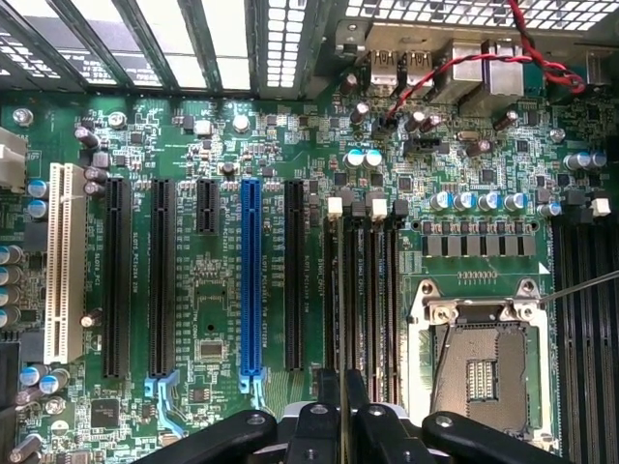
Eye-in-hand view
[request] Give me the depth of the empty processor socket at pixel (x=483, y=358). (in centimeters)
[reply] 19.3 cm
[request] which one is more distant the surface at (x=618, y=337) or the surface at (x=110, y=361)
[reply] the surface at (x=618, y=337)
[request] i need the depth for the surface at (x=295, y=175)
(in centimeters)
[reply] 19.0 cm
[request] Tell me the distance from the viewpoint to the surface at (x=206, y=127). (in centimeters)
[reply] 18.5 cm
[request] From where this photo was taken, how far away is the surface at (x=30, y=275)? (in centimeters)
[reply] 17.1 cm
